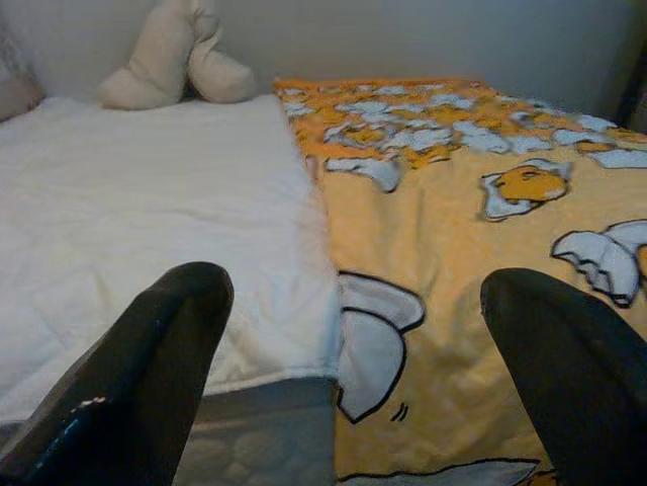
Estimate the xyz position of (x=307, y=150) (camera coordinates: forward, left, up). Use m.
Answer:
(0.852, 0.044, 0.194)

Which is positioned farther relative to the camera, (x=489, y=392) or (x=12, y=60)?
(x=12, y=60)

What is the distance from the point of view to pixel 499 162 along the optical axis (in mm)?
778

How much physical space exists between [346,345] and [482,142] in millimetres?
646

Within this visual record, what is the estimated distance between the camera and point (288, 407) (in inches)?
16.96

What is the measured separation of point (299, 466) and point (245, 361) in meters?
0.160

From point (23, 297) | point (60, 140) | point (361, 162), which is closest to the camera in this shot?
point (23, 297)

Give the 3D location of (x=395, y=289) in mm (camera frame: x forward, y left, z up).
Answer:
(470, -76, -52)

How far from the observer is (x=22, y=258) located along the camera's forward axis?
1.725 feet

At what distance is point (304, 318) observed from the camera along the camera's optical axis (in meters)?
0.441

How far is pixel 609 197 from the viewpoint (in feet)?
2.081

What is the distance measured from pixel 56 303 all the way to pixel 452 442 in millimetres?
466

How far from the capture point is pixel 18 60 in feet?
4.117

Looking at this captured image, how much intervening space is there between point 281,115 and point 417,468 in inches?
37.40

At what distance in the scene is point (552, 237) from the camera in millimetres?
535

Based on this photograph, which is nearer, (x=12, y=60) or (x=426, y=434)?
(x=426, y=434)

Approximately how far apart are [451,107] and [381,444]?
3.302ft

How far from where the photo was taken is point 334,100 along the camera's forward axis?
4.194 feet

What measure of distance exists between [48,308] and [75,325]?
45 mm

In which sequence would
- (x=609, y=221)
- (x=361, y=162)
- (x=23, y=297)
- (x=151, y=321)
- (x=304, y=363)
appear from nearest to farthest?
(x=151, y=321) → (x=304, y=363) → (x=23, y=297) → (x=609, y=221) → (x=361, y=162)

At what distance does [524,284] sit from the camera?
8.9 cm

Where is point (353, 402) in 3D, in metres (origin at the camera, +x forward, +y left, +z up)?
(0.427, -0.025, -0.165)

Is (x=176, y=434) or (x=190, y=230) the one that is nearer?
(x=176, y=434)
